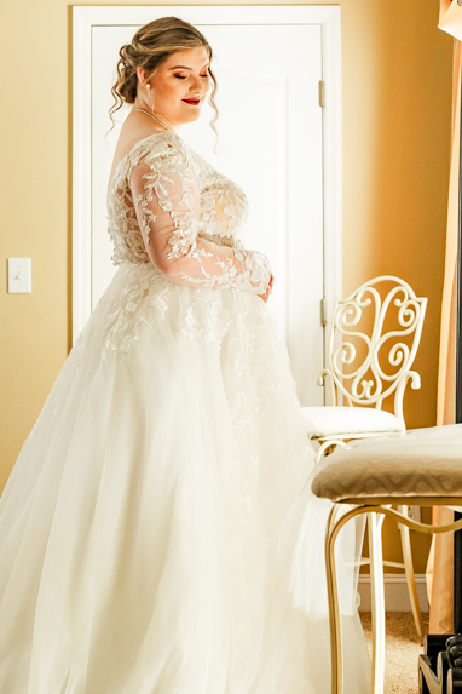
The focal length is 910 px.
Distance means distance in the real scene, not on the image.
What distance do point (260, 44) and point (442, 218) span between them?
958 mm

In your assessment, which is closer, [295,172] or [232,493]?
[232,493]

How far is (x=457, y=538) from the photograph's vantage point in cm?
242

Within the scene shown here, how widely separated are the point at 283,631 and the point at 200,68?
4.62 feet

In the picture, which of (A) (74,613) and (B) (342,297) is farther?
(B) (342,297)

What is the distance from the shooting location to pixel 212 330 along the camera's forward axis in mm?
2181

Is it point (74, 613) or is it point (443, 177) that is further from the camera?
point (443, 177)

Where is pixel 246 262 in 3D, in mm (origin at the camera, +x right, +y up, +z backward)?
(38, 213, -2265)

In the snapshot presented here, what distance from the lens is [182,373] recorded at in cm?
213

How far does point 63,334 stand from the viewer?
3.43 m

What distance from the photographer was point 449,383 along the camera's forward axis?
2991 millimetres

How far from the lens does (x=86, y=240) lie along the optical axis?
3401mm

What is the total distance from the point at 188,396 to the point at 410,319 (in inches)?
58.3

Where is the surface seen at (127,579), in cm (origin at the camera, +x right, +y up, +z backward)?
(-23, -51, -205)

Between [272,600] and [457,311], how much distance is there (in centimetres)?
93

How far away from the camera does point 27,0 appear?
3353mm

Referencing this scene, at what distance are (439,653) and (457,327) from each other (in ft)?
2.76

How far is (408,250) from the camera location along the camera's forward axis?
3.43 metres

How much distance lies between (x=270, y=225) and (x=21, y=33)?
1211 millimetres

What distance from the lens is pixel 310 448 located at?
2256 mm

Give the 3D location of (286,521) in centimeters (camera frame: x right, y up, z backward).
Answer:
(13, -39, -212)
